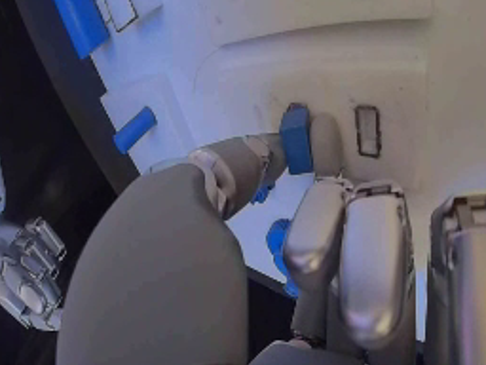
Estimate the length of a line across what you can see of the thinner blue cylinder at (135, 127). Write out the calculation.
Real size: about 3.5 cm
Opposite edges: (118, 145), (151, 112)
Size in the image = sqrt((151 - 118)^2 + (145 - 112)^2) = 47 px
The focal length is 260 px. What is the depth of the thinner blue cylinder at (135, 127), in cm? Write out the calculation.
Depth = focal length * real size / size in the image = 260 * 3.5 / 47 = 19.4 cm
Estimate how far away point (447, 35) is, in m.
0.079
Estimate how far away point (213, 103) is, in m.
0.169
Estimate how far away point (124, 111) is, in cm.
22.8
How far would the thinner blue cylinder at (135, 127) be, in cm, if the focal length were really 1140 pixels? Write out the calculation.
Depth = focal length * real size / size in the image = 1140 * 3.5 / 47 = 84.9 cm
